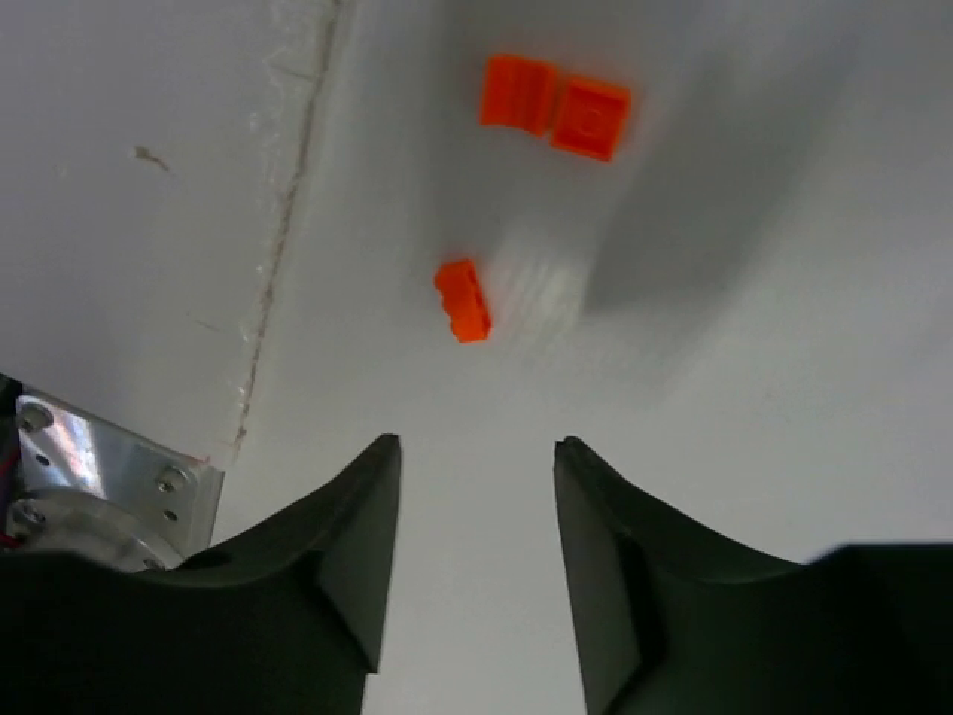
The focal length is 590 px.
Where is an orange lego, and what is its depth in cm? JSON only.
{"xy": [457, 283], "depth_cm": 17.2}
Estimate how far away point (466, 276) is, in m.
0.170
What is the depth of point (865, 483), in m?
0.188
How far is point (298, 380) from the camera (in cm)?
21.1
